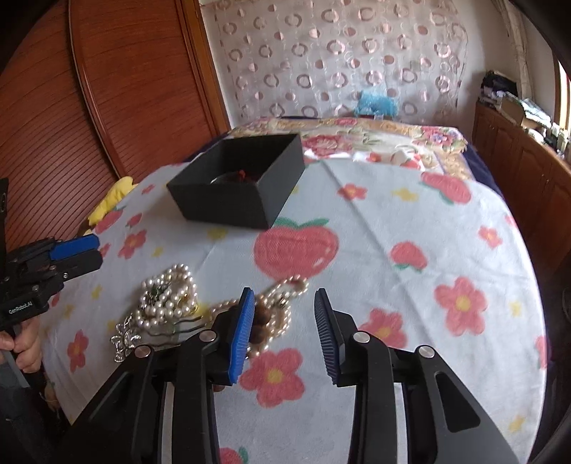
Length of the straight line joining the spot at pixel 384,236 and the spot at pixel 433,327?
[A] 0.167 m [B] 0.097 m
-> B
Distance of the spot at pixel 438,330 from the lens?
[A] 0.033 m [B] 0.063 m [C] 0.121 m [D] 0.234 m
-> C
Under 0.39 m from the camera, the spot at pixel 384,236?
[A] Yes [B] No
-> A
